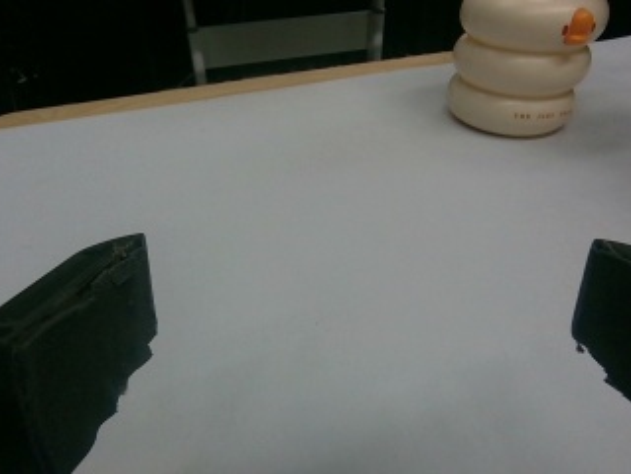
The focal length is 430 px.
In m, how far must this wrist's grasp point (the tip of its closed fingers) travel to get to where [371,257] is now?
0.12

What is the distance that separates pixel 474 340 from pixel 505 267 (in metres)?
0.06

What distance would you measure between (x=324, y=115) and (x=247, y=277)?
0.681ft

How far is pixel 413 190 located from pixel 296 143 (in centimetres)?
10.5

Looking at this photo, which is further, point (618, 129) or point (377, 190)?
point (618, 129)

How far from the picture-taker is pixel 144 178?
29.7 centimetres

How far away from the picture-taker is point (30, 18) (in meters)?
1.43

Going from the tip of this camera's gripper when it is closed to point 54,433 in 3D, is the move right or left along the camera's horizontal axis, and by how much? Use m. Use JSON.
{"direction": "left", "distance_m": 0.049}

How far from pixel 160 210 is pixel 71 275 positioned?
20.5cm

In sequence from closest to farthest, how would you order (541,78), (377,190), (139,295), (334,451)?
(139,295) → (334,451) → (377,190) → (541,78)

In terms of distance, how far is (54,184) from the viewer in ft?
0.96

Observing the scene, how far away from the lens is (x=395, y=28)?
6.209ft

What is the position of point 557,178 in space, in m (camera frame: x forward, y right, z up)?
(0.291, 0.167, 0.040)

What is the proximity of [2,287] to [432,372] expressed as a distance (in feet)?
0.69

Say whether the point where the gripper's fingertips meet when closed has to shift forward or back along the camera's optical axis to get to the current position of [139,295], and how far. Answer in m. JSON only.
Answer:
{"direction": "back", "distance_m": 0.032}

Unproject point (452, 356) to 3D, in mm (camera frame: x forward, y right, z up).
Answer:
(181, 58, -51)

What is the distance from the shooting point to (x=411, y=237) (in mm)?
243

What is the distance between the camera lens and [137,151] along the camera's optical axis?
1.076 feet

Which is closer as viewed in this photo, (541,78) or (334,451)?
(334,451)

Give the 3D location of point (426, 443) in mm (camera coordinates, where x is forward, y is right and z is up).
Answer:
(152, 40, -74)

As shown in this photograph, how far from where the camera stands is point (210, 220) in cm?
25.9

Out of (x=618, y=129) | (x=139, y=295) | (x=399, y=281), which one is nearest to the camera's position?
(x=139, y=295)

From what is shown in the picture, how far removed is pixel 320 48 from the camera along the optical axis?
6.048ft

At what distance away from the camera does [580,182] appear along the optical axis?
0.29 m

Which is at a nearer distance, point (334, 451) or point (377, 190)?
point (334, 451)

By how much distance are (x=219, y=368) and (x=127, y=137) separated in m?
0.24

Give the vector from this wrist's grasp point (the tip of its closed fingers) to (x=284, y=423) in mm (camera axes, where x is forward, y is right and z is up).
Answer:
(46, -23, -62)
